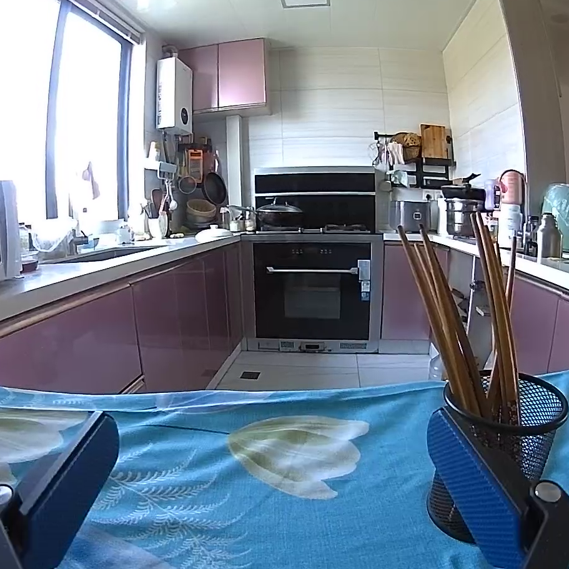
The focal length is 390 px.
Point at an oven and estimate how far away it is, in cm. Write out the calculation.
Location: (318, 288)
Edges: (253, 292), (381, 293)
Span in pixels = sqrt((381 - 253)^2 + (293 - 292)^2) = 128 px
True span ≈ 83.0 cm
Distance = focal length * true span / span in pixels = 390 * 83.0 / 128 = 252.9 cm
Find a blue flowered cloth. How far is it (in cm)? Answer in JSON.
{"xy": [259, 550], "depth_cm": 21.6}
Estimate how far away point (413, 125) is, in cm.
262.0
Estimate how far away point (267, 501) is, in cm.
26.5
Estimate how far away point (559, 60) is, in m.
1.783
